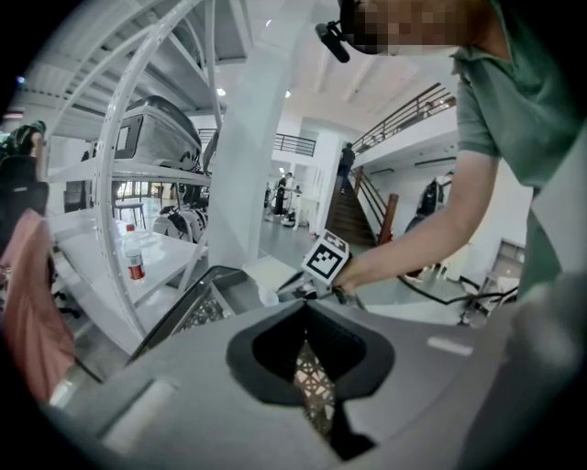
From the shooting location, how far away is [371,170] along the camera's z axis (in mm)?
4021

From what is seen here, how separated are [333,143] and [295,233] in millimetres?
1880

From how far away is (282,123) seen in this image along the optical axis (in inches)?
163.30

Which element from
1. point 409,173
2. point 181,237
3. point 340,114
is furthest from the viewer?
point 340,114

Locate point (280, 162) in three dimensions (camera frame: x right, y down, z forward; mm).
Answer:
(-688, -2633, 4662)

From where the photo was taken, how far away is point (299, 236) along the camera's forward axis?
7.980 feet

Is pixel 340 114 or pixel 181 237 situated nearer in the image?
pixel 181 237

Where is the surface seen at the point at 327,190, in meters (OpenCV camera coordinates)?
(0.524, -0.807, 2.439)

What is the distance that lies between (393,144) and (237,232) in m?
3.655

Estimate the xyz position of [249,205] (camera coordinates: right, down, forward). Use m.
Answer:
(-0.207, -0.124, 0.558)

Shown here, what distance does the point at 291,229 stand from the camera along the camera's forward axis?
107.54 inches

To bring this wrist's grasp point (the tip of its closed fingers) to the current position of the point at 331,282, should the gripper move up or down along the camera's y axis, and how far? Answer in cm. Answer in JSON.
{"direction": "down", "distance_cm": 3.7}

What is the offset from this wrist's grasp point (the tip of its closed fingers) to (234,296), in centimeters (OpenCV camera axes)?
(-22.3, 15.1, 30.3)

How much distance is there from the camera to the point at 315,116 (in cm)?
410.9

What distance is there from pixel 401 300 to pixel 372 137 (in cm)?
431.6

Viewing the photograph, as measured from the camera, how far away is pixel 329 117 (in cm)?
411.2

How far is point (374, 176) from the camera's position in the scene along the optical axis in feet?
14.033

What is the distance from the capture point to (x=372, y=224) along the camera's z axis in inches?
134.14

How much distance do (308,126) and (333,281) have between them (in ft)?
19.013

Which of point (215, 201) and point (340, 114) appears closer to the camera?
point (215, 201)

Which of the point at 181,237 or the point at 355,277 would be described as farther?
the point at 181,237

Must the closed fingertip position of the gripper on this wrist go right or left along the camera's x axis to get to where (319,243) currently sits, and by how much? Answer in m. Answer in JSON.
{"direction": "right", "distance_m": 0.029}

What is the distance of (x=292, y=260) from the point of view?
1514 mm

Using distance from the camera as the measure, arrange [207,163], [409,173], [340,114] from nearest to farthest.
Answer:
[207,163] < [409,173] < [340,114]

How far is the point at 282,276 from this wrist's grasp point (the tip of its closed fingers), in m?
0.376

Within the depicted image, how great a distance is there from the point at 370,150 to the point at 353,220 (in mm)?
2237

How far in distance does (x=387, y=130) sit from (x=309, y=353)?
15.288 ft
